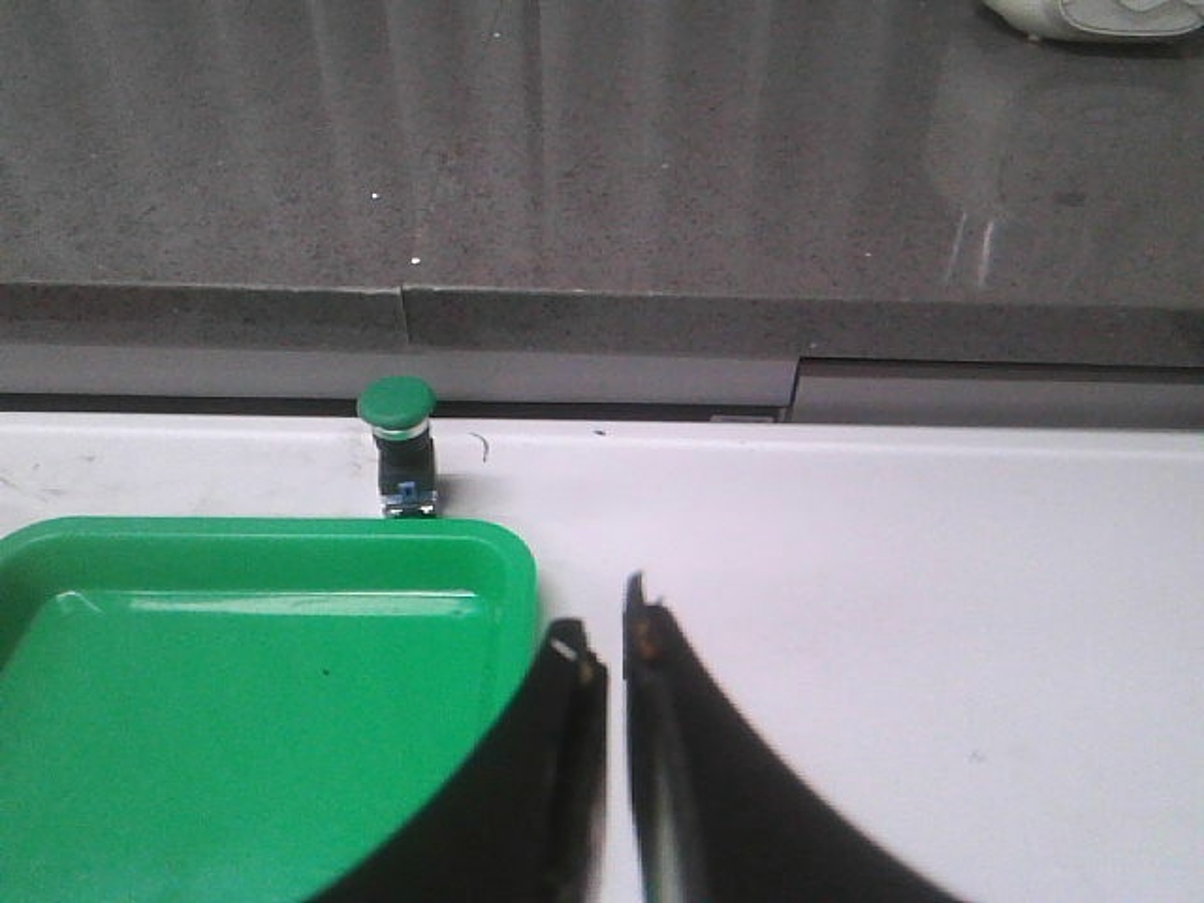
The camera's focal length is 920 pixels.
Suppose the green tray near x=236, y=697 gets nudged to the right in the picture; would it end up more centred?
yes
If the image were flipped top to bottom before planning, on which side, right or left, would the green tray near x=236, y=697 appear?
left
